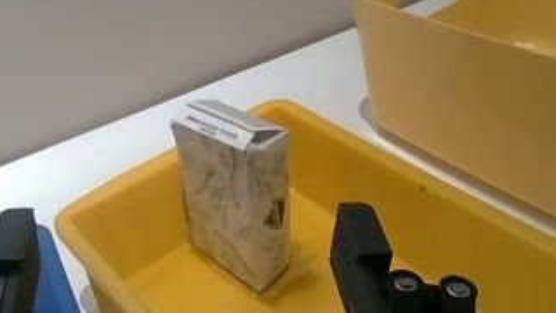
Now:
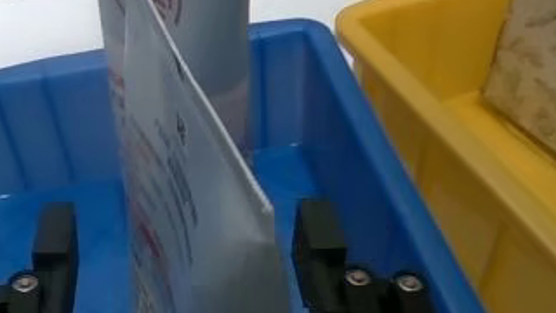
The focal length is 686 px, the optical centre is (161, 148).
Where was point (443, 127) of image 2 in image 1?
[118, 293]
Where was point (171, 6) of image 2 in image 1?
out of view
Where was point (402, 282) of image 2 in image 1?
on the gripper
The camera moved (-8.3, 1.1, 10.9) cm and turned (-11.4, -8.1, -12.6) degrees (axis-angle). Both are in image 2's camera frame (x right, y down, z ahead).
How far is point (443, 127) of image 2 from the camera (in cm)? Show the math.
Match in image 1: (118, 293)
Lens distortion: small
Without the rotation = (118, 293) rotated by (11.4, 8.1, 12.6) degrees = (199, 153)
Shift in x = 199 − 443 = -244 px
Pixels from centre = 199 − 161 = 38 px
Depth = (focal length × move right − pixels from centre × move ahead) / shift = (686 × (-8.3) − 38 × 10.9) / (-244) = (-5693.8 − 414.2) / (-244) = -6108 / (-244) = 25.0 cm
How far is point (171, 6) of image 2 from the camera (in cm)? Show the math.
Match in image 1: out of view, so can't triangulate
Depth by eye ≈ 20.3 cm
